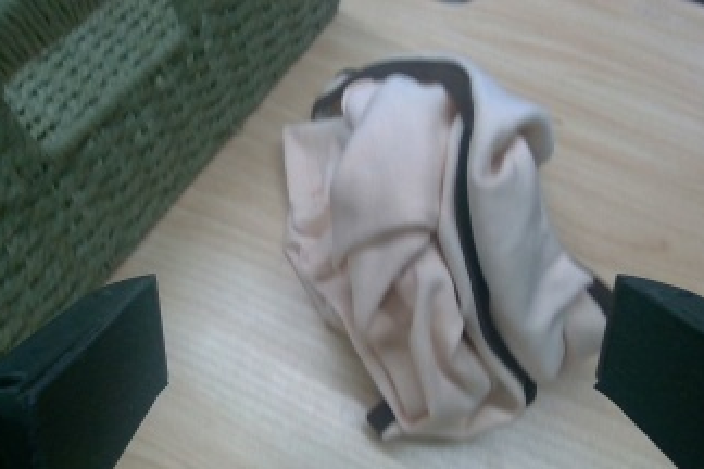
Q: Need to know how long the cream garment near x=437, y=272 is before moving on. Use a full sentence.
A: From one end to the other, the cream garment near x=437, y=272 is roughly 16.4 cm.
